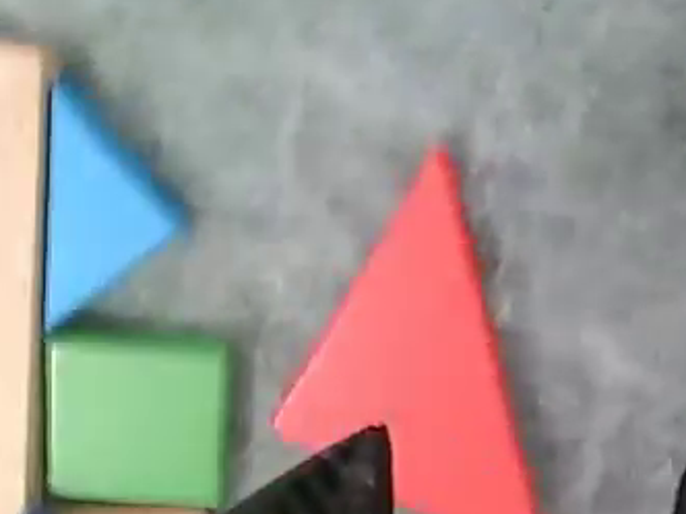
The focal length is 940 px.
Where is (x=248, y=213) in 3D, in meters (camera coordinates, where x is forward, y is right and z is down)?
(0.191, -0.019, -0.009)

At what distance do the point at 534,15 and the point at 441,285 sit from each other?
5.5cm

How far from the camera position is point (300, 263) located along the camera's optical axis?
0.634 feet

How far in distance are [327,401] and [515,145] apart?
2.58 inches

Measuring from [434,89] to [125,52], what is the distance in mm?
59

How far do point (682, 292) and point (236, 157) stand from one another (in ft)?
0.311

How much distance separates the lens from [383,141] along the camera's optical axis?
186mm

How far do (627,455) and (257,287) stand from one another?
8.8 cm

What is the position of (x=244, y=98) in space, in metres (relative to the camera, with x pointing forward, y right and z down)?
(0.185, -0.019, -0.031)

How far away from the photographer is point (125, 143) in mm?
189

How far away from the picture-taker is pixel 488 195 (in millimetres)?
187

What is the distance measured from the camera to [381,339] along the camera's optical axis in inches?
7.56

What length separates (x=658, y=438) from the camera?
0.198m

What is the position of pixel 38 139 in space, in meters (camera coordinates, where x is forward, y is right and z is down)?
(0.182, -0.056, -0.022)

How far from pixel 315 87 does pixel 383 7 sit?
2.0cm

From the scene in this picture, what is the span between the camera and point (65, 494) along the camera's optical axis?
20.3cm

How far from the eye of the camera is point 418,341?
0.191 metres

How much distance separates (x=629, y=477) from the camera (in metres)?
0.201
